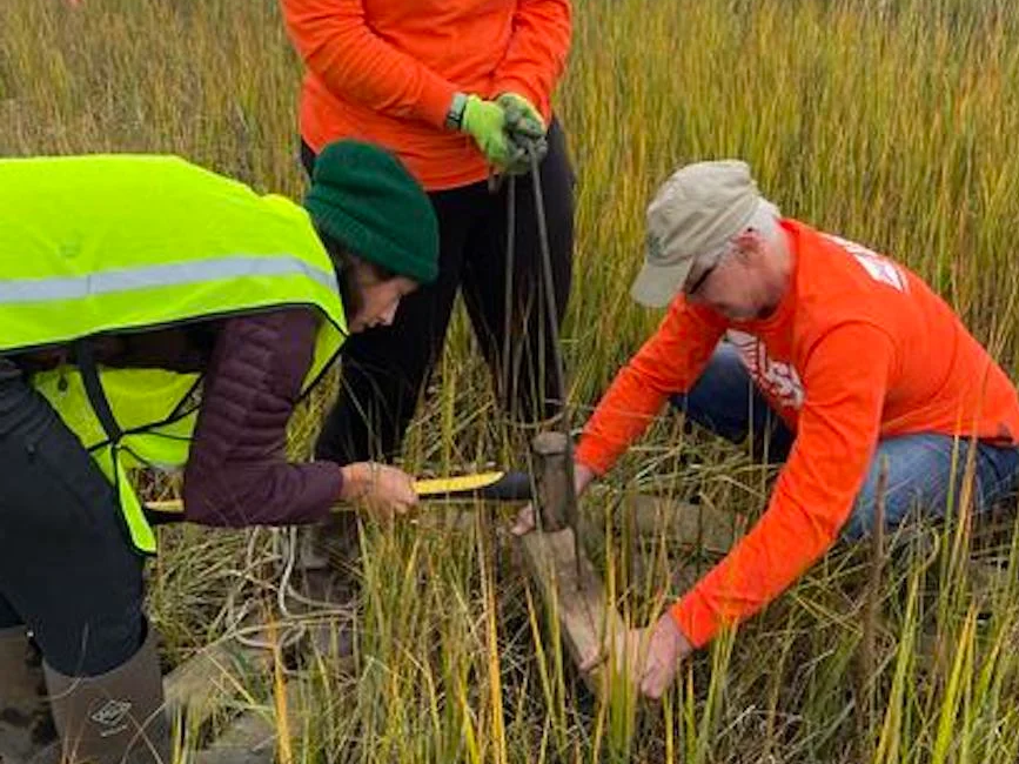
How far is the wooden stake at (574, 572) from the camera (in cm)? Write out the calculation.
Edges: (531, 442), (601, 676)
Real size ≈ 34.7 cm
Size in pixels = √((601 - 531)² + (676 - 442)²) = 244 px
Focal length ≈ 1210 px
Depth = focal length × real size / size in pixels = 1210 × 34.7 / 244 = 172.1 cm
